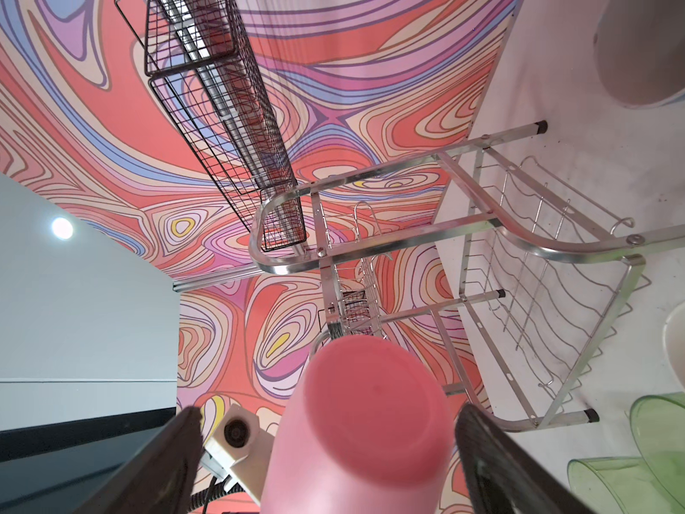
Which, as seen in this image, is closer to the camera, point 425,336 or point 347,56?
point 347,56

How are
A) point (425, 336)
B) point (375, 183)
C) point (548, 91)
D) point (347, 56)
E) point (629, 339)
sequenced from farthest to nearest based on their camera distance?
1. point (425, 336)
2. point (375, 183)
3. point (347, 56)
4. point (548, 91)
5. point (629, 339)

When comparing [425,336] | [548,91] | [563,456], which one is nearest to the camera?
[548,91]

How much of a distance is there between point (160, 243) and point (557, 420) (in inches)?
38.45

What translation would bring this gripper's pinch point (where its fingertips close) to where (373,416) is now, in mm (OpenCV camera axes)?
(19, 9, 20)

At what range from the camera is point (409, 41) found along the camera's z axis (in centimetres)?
46.4

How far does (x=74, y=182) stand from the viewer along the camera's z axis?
1.905 ft

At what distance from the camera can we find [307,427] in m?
0.108

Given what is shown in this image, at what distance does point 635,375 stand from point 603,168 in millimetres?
228

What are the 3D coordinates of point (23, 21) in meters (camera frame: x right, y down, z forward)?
(-0.413, -0.286, 0.342)

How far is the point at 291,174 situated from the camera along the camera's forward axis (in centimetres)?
60.3

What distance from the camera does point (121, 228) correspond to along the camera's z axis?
741 millimetres

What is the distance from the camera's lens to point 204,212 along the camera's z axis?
2.450 ft

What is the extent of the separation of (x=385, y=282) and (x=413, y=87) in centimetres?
59.6

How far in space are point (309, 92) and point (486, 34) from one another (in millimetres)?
298

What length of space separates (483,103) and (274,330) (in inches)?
32.23

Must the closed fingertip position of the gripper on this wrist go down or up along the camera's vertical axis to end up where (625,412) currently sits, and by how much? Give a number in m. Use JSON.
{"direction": "down", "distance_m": 0.131}

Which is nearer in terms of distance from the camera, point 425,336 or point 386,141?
point 386,141

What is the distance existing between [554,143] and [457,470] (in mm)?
747

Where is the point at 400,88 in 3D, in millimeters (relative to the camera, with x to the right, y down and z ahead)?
(104, -293, 539)

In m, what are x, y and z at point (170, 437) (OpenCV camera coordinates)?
(-0.047, 0.046, 0.075)

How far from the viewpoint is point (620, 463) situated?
0.334m

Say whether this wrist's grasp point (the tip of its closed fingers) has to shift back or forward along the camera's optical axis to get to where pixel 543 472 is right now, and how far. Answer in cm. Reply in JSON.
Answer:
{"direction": "back", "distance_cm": 2.7}

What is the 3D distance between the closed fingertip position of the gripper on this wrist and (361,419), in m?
0.025

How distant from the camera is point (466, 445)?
3.54 inches

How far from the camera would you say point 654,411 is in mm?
257
